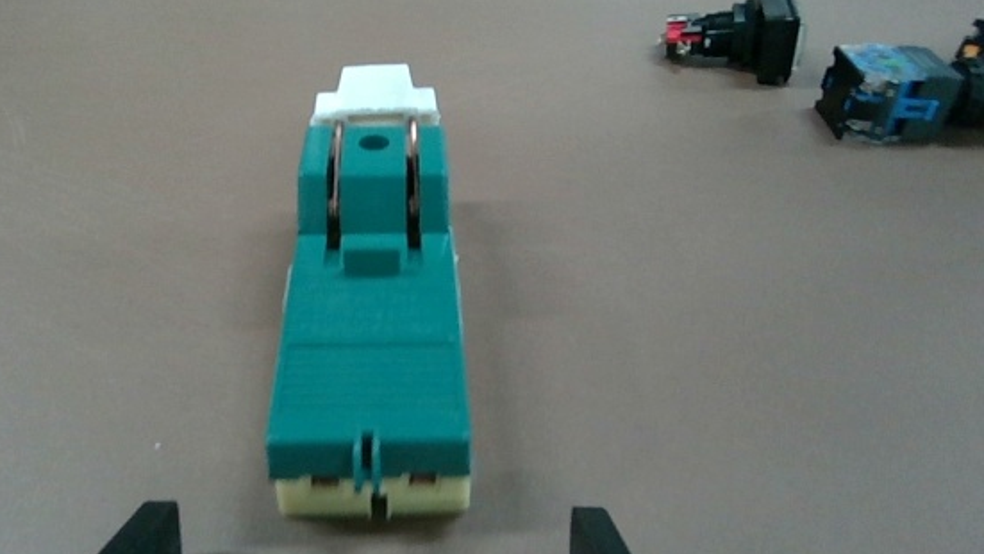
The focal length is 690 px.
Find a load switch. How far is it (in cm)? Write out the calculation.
Location: (370, 335)
Endpoints: (285, 298), (458, 286)
Size in pixels = sqrt((458 - 285)^2 + (298 - 286)^2) = 173 px
Real size ≈ 4.3 cm
Depth = focal length * real size / size in pixels = 690 * 4.3 / 173 = 17.2 cm
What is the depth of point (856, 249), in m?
0.23
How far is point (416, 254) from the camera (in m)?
0.19
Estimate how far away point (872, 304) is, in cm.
21.4
